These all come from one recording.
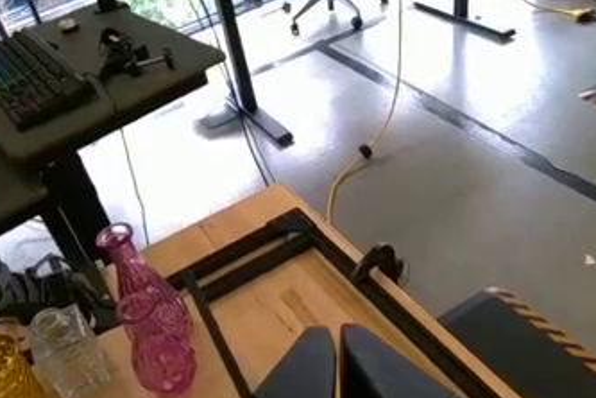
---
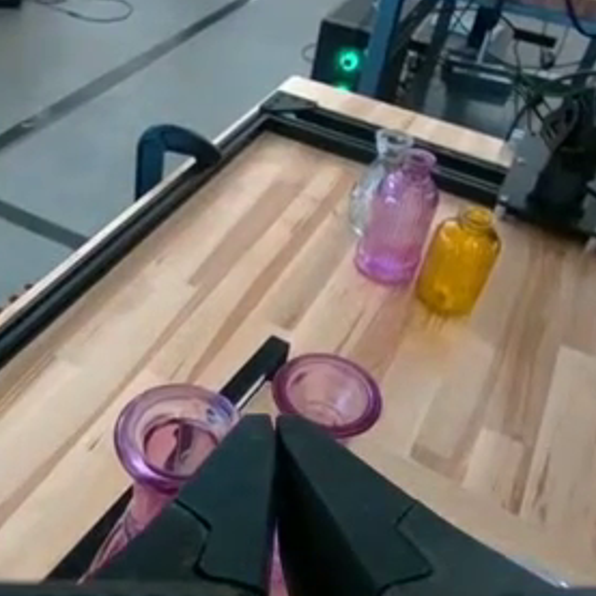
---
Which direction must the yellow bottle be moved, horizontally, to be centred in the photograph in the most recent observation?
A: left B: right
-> A
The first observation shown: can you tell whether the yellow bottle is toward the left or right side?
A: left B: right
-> A
